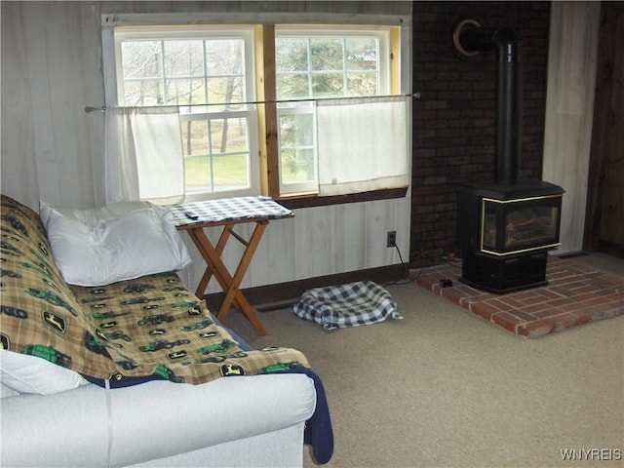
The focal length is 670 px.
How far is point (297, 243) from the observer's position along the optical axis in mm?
4594

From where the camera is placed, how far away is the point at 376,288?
176 inches

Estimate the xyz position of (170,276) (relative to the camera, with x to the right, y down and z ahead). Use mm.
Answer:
(-748, 224, 3512)

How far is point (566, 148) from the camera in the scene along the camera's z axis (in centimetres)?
542

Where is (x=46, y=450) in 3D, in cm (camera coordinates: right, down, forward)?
(-69, 56, 172)

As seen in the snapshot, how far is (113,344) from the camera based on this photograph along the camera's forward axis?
235 centimetres

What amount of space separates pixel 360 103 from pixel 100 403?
313cm

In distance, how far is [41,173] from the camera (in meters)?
3.85

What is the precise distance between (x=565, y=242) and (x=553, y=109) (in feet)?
3.70

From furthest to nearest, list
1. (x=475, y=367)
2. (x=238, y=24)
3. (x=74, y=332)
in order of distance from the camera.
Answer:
(x=238, y=24), (x=475, y=367), (x=74, y=332)

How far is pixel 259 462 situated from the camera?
2082 mm

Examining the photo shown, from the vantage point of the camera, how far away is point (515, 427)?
115 inches

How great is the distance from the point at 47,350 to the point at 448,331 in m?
2.70

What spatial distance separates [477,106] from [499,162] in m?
0.64

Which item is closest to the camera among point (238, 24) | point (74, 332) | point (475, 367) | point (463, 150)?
point (74, 332)

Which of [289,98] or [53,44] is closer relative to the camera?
[53,44]

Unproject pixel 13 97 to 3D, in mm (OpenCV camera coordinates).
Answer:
(-1663, -757, 3705)

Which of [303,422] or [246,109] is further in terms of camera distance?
[246,109]

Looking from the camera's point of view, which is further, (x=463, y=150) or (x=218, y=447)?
(x=463, y=150)

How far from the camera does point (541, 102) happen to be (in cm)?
523

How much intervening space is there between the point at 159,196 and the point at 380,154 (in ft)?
5.13

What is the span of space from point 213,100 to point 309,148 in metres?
0.75

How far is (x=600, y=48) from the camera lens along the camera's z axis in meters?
5.30
